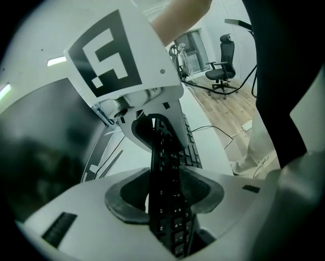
The spot at pixel (190,70) lies at roughly 191.1 cm from the camera.
The spot at pixel (136,96) has a depth from the camera of 7.2 cm.
The distance between the camera and the spot at pixel (123,167) comes out to 27.9 cm.
Relative to the camera, the spot at pixel (114,125) sits at a depth of 44.0 cm.
From the viewpoint of this photo, the spot at pixel (106,143) is 44.6 cm away.
